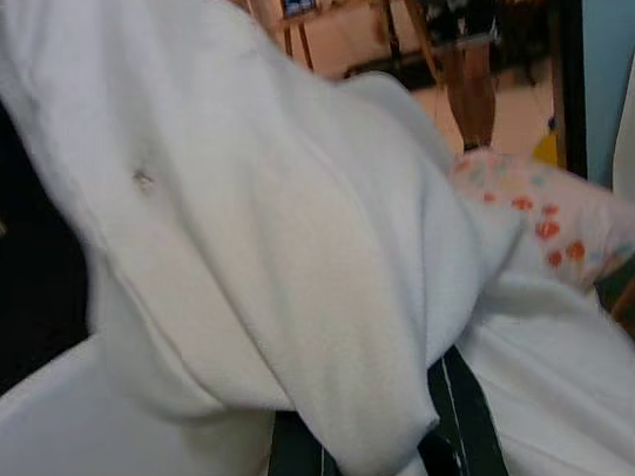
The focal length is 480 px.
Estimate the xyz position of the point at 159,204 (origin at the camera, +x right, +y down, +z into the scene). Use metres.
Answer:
(-0.031, -0.007, 0.096)

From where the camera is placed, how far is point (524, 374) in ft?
0.357

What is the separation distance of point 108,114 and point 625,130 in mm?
1096

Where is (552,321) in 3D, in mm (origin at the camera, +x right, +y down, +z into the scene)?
(64, 23, 129)

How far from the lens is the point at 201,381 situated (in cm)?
8.1

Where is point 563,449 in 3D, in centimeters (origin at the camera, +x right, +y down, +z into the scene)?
(5.0, 4.3, 9.6)

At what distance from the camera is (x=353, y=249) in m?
0.071

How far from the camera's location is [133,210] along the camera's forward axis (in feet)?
0.319

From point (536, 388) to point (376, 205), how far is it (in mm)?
63

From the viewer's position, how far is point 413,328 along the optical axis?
2.61 inches

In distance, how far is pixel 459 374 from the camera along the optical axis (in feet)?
0.242

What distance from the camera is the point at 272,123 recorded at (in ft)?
0.302

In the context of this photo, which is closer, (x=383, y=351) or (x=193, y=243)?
(x=383, y=351)

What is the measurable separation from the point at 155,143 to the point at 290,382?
0.057m

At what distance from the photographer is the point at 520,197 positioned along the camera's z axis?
843mm

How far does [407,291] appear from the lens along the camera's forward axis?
6.9cm

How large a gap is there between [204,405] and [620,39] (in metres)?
1.111

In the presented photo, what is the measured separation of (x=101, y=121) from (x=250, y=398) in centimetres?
7.3

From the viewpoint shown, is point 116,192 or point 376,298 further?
point 116,192
